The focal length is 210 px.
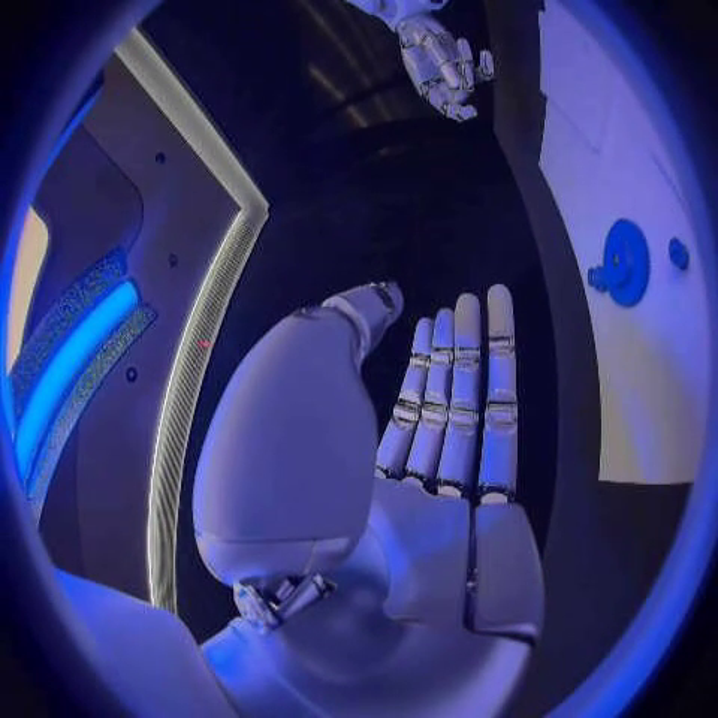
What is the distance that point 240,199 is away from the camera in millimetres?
1324

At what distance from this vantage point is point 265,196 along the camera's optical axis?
59.55 inches

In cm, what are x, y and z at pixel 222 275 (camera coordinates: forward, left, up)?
(129.3, 106.3, 51.1)

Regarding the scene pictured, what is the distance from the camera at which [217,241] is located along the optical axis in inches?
49.56

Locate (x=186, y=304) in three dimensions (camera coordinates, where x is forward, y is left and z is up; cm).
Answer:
(113.7, 127.7, 32.1)

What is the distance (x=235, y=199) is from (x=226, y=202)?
3.21 inches

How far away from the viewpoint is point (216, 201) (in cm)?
119.3

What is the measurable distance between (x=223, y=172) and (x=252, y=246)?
0.601 metres

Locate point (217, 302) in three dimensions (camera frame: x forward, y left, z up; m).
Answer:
(1.285, 1.080, 0.340)

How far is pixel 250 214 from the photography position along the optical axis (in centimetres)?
140.5

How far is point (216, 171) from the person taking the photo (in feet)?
3.682

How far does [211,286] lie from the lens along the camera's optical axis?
4.079ft

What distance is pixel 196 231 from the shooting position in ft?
3.674

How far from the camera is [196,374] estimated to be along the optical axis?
1.194 m
